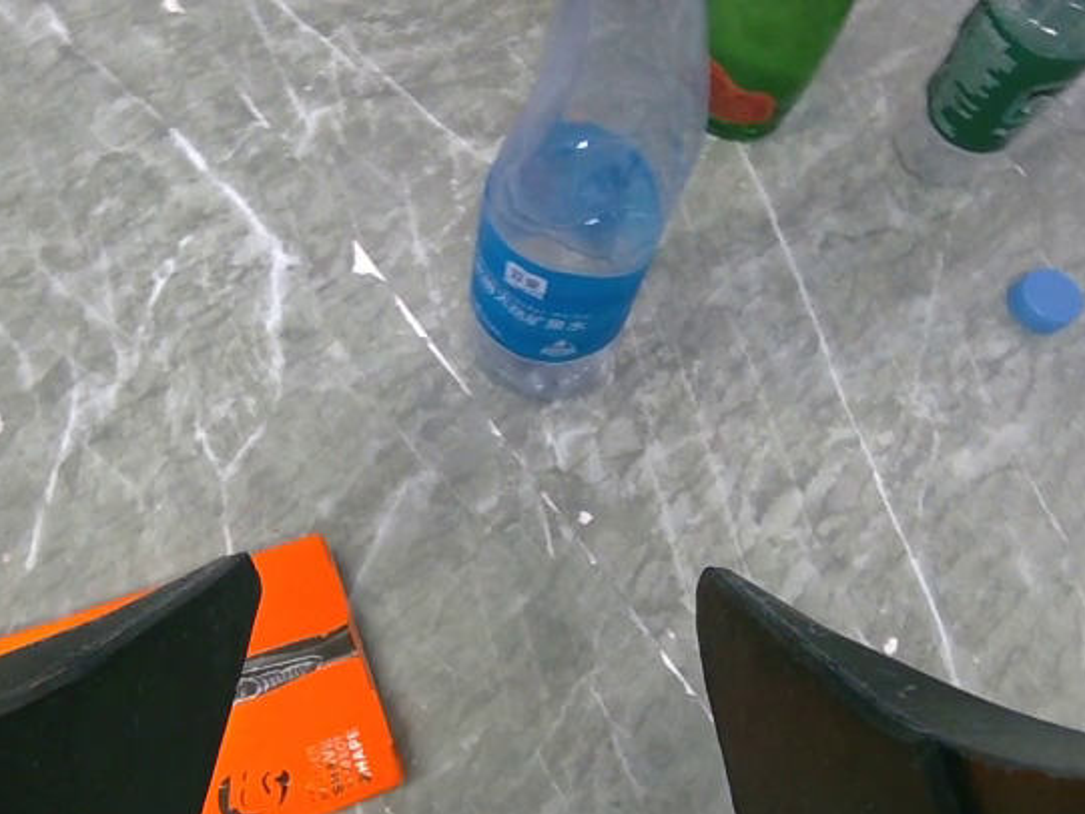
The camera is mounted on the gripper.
**Question:** Can I get the width of the blue cap located at (x=1043, y=299)?
[a] 6 centimetres
[b] 11 centimetres
[c] 3 centimetres
**Answer:** c

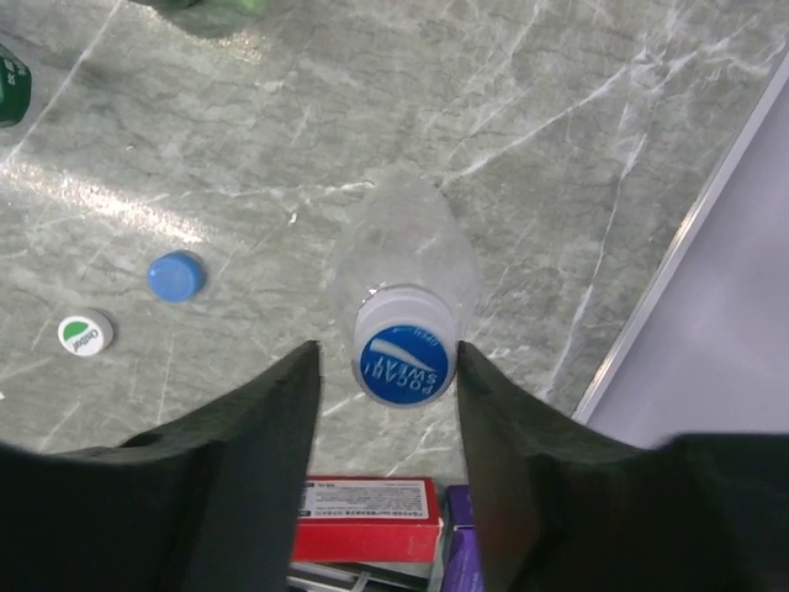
**Question:** Can I get the width of the white bottle cap located at (x=407, y=332)? Give it in cm. A rough figure will do.
**Answer:** 3 centimetres

